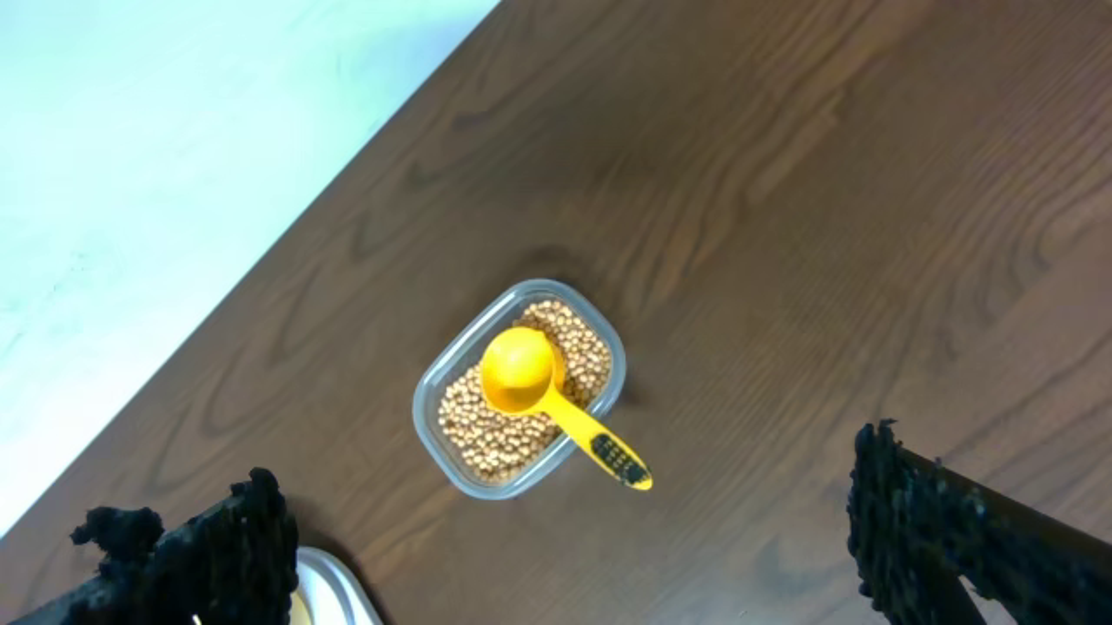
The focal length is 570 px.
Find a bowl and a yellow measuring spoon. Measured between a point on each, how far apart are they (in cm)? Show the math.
Bowl: at (530, 292), depth: about 43.0 cm
Yellow measuring spoon: at (523, 370), depth: about 43.0 cm
Offset across the image: about 6.0 cm
Depth offset = 43.0 - 43.0 = 0.0 cm
Total distance = sqrt(offset across the image^2 + depth offset^2) = sqrt(6.0^2 + 0.0^2) = 6.0 cm
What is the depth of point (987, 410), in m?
0.379
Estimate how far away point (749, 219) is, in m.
0.458
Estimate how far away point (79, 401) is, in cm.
57.6
